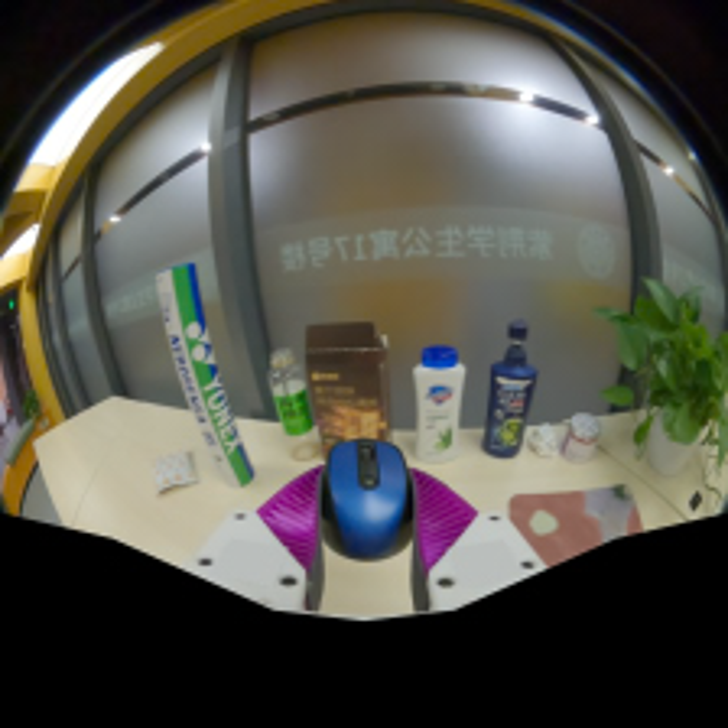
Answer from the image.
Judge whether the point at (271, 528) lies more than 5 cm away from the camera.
yes
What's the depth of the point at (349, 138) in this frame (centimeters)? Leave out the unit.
45.7
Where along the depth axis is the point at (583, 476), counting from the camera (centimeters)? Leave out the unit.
35.1
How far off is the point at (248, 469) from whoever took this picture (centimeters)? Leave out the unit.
45.8
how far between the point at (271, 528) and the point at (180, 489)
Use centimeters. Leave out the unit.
51.9
